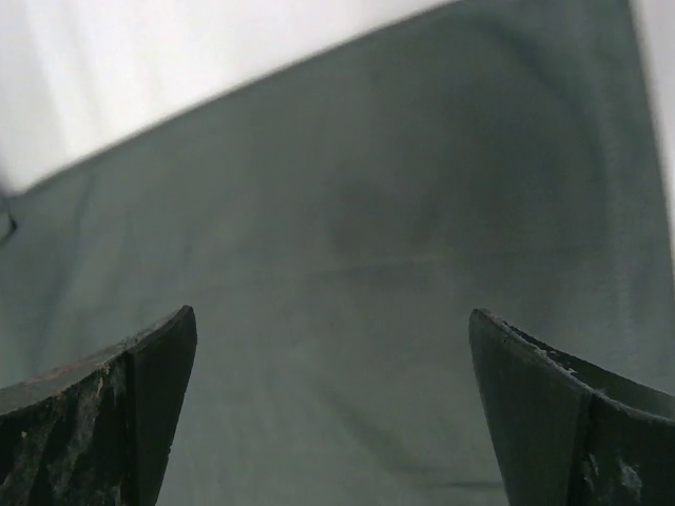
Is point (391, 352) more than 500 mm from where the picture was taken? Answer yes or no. no
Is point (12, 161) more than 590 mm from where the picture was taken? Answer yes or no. no
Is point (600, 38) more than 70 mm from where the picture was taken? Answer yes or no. yes
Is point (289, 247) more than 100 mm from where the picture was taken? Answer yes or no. yes
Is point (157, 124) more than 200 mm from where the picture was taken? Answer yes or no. yes
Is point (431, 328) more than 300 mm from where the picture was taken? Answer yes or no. no
